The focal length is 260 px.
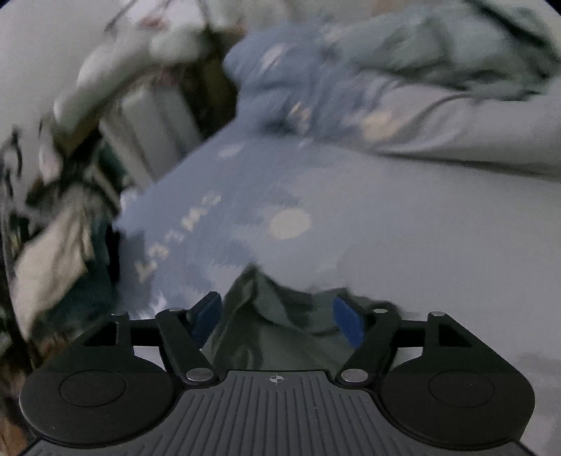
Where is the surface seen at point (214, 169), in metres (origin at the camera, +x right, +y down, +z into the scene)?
(-0.173, -0.186, 0.731)

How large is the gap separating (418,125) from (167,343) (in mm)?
584

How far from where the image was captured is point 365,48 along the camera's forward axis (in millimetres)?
495

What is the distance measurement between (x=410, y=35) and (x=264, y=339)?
685 millimetres

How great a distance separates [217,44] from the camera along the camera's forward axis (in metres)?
1.032

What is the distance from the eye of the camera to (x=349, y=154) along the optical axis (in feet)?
1.987

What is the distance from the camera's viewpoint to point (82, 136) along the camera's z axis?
988 mm

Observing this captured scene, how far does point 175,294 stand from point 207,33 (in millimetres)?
1131

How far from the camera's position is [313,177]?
0.580 metres

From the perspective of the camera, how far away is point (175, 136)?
104.7 cm

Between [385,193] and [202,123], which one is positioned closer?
[385,193]

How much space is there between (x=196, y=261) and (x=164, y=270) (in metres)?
0.074

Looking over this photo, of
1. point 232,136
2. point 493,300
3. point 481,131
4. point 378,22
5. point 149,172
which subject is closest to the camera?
point 493,300

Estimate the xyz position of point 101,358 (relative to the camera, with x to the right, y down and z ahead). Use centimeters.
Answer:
(-4.7, 3.3, 5.4)

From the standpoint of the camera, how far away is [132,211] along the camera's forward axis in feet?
2.340

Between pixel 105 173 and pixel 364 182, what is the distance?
1423 millimetres

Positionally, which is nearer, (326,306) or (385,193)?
(326,306)

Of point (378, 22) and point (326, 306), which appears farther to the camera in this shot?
point (378, 22)

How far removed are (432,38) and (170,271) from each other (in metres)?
0.771

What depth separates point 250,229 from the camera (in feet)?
1.695

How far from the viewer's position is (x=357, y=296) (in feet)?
1.182

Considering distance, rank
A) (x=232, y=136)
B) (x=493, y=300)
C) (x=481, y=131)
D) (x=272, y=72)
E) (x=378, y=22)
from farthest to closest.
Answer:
(x=232, y=136)
(x=272, y=72)
(x=378, y=22)
(x=481, y=131)
(x=493, y=300)

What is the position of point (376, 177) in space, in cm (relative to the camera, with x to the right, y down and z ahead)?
(21.2, -12.0, 52.4)
